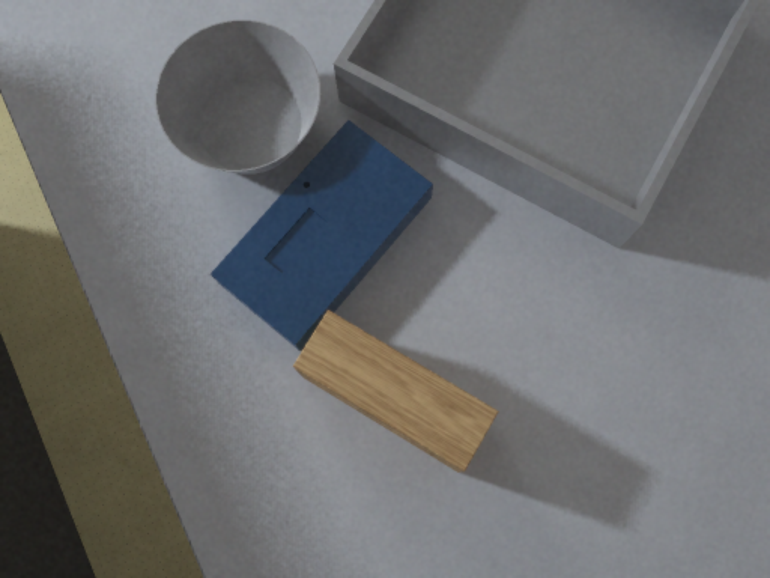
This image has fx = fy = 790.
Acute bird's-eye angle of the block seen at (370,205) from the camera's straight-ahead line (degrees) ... 43
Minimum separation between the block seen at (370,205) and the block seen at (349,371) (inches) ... 0.3
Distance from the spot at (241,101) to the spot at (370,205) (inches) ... 6.2
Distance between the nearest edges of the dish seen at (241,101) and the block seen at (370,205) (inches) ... 0.6
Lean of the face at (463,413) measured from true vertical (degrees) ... 90
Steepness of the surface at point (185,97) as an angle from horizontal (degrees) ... 70
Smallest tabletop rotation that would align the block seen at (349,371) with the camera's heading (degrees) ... 55
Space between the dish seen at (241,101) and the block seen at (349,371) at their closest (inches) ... 4.9
